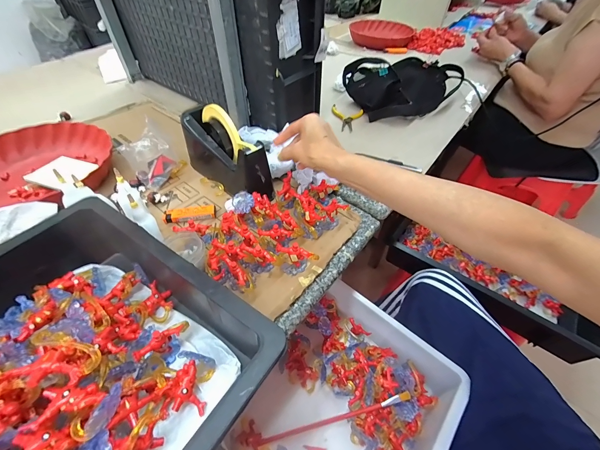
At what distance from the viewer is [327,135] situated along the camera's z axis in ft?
1.197

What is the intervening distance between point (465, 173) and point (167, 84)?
4.127 feet

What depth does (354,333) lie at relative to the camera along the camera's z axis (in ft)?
1.859

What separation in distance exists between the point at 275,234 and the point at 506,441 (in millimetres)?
442

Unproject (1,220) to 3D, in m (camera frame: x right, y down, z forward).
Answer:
(-0.422, -0.006, 0.393)

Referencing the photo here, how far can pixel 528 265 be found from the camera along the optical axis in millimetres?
260

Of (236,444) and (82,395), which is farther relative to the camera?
(236,444)

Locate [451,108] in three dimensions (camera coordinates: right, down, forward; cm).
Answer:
(41.8, -32.0, 76.5)

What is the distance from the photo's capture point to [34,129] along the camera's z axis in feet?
1.830

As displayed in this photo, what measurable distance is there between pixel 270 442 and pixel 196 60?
0.774 metres

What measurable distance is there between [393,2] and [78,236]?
1.632 metres

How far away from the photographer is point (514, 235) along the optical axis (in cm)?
26.0

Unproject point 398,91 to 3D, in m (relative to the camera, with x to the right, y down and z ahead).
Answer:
(0.231, -0.315, 0.655)

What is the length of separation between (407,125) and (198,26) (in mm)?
506

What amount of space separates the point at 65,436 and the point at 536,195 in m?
1.413

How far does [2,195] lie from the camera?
19.63 inches

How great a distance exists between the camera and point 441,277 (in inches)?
21.25

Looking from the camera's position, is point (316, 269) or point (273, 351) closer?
point (273, 351)

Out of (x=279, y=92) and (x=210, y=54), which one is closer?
(x=279, y=92)

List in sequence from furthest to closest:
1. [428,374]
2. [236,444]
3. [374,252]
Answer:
[374,252] > [428,374] > [236,444]

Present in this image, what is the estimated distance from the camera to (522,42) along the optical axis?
3.435 feet

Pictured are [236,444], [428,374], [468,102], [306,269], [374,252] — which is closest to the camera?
[306,269]

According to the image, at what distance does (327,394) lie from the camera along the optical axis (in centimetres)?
52.1
